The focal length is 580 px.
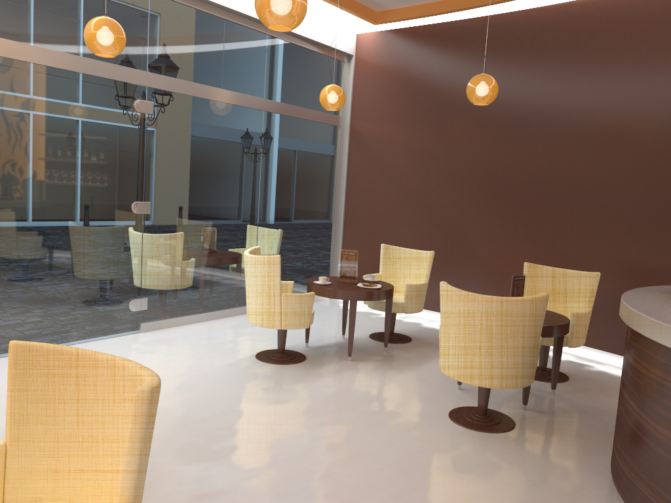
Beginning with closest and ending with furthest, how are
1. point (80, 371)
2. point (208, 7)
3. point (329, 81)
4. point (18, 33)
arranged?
point (80, 371) → point (18, 33) → point (208, 7) → point (329, 81)

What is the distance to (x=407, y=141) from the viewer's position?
776 centimetres

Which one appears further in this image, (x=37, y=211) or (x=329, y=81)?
(x=329, y=81)

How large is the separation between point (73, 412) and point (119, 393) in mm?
216

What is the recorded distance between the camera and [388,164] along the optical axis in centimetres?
797

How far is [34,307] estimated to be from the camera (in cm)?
512

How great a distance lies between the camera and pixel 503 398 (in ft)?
15.6

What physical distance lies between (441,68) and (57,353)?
21.1 ft

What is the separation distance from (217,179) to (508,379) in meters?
4.05

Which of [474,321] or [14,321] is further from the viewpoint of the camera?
[14,321]

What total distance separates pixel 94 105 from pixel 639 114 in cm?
526

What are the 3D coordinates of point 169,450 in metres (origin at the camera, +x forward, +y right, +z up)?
(3.47, -0.99, -1.19)

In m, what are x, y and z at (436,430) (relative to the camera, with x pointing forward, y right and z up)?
(4.02, 0.70, -1.24)

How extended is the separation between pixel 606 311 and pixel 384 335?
2.35 m

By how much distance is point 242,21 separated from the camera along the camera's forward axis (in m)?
6.62

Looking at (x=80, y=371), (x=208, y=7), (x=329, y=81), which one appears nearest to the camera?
(x=80, y=371)

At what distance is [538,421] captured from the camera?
431 cm

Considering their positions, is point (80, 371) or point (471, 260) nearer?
point (80, 371)

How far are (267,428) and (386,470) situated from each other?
2.94 feet

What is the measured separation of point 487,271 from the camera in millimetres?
7110

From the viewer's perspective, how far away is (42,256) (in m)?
5.13

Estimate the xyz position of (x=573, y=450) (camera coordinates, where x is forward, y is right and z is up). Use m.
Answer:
(3.84, 1.57, -1.32)

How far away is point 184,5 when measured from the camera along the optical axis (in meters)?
5.99
